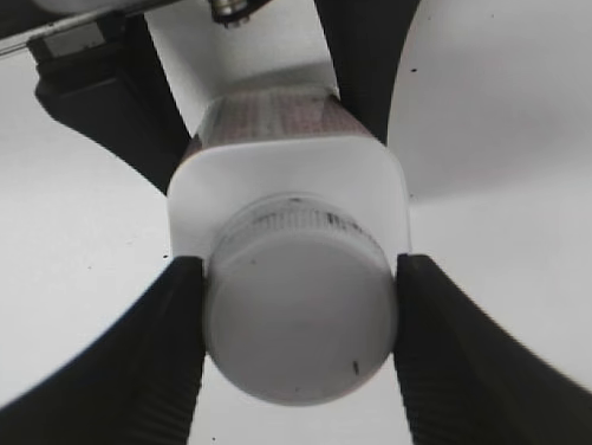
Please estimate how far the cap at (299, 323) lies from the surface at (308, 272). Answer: Approximately 1.0 centimeters
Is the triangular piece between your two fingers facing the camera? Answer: The piece between my fingers faces the camera, but it is round, not triangular.
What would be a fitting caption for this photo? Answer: Gripper fingers around a round, ridged cap
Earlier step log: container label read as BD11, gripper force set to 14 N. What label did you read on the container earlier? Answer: BD11
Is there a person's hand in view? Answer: No, no hand is visible.
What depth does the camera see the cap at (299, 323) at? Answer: Approximately 11.2 centimeters
